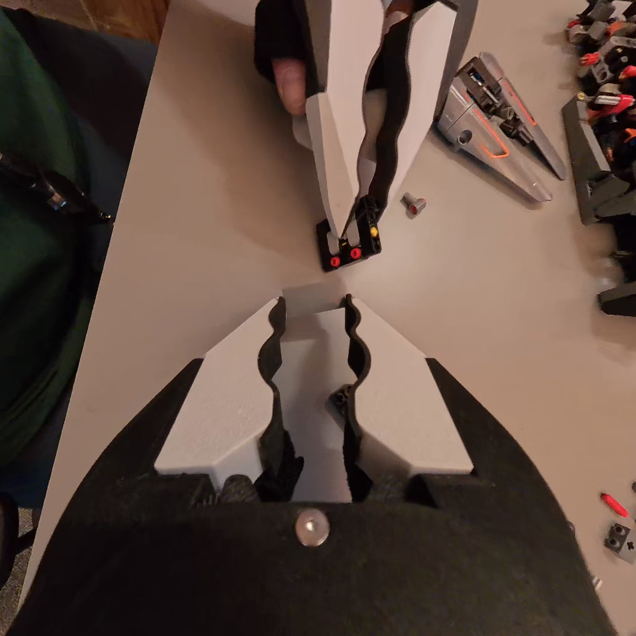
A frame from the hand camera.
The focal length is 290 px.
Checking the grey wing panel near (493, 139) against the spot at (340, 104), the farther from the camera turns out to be the grey wing panel near (493, 139).
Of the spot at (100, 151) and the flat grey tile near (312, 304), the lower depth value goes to the flat grey tile near (312, 304).
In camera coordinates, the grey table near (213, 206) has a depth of 18.5 cm.
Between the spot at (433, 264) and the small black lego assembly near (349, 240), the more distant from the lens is the spot at (433, 264).
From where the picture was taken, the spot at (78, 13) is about 73.1 cm away.
